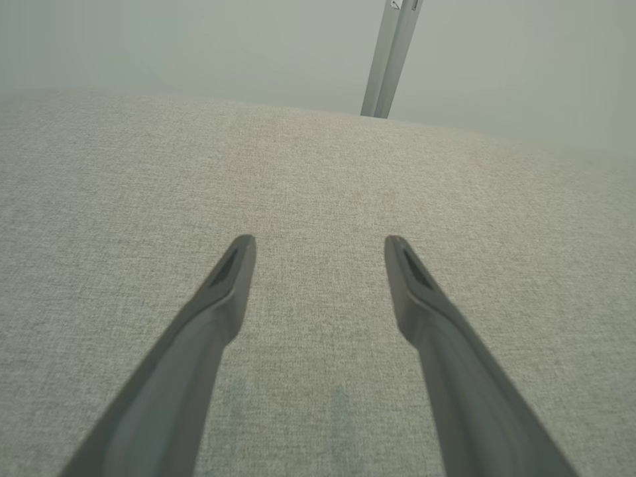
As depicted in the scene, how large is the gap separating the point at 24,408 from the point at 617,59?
99.2cm

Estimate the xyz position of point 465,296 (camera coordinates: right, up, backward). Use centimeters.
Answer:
(8.8, -3.5, -19.7)

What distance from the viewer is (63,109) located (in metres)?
0.284

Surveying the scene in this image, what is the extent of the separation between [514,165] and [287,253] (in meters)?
0.290

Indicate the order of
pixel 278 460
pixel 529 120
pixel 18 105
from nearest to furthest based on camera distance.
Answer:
pixel 278 460 < pixel 18 105 < pixel 529 120

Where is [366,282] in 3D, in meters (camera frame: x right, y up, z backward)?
(0.028, -0.026, -0.192)

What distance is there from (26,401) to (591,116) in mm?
1004

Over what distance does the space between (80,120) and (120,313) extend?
0.219 metres

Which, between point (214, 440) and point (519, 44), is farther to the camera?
point (519, 44)

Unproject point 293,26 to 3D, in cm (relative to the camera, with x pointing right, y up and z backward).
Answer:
(-4.3, 37.7, -55.6)

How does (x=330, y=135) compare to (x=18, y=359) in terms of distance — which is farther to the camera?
(x=330, y=135)

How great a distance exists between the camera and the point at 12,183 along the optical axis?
0.203m

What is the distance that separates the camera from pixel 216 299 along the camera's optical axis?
0.081m

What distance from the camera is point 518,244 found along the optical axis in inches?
9.49

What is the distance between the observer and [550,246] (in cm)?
24.9

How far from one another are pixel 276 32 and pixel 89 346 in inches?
23.26

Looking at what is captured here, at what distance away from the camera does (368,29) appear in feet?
1.878

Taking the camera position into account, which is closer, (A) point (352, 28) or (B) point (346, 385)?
(B) point (346, 385)

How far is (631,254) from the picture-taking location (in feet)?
0.861

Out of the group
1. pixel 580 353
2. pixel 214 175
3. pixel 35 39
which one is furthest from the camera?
pixel 35 39

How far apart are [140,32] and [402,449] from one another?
69.2 cm

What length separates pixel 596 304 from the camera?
0.212 meters

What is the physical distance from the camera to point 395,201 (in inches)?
9.97
